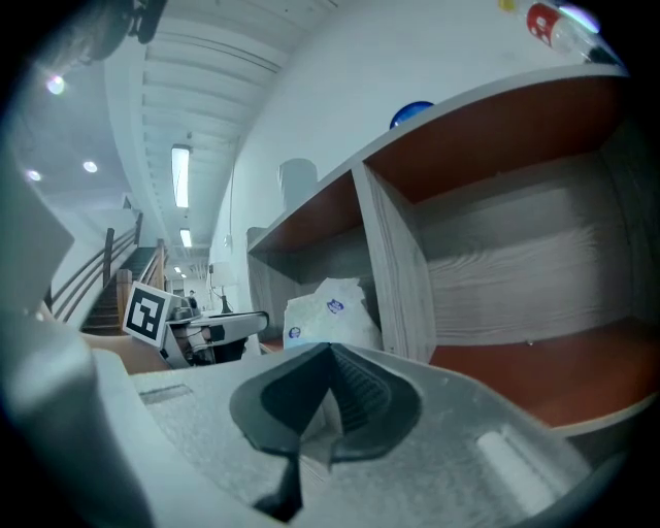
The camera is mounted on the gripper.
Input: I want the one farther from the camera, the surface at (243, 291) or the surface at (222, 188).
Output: The surface at (222, 188).
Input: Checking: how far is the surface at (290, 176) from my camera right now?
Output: Approx. 247 millimetres.
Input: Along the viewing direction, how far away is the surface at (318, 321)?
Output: Approx. 199 millimetres.
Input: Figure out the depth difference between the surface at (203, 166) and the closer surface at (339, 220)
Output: Approx. 1347 millimetres.
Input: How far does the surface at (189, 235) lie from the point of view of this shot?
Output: Approx. 2666 millimetres.
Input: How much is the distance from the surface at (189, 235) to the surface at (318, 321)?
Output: Approx. 3999 millimetres.
